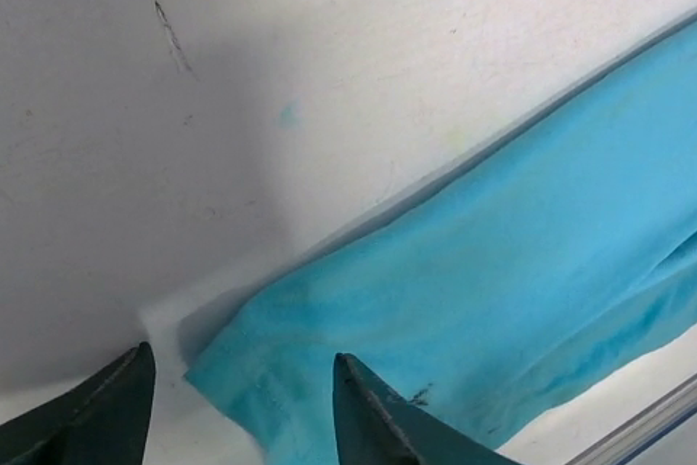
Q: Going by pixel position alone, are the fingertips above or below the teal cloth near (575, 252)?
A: below
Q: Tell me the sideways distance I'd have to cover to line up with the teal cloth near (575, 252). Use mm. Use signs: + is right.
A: 121
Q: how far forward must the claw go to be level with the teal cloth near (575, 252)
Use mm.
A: 67
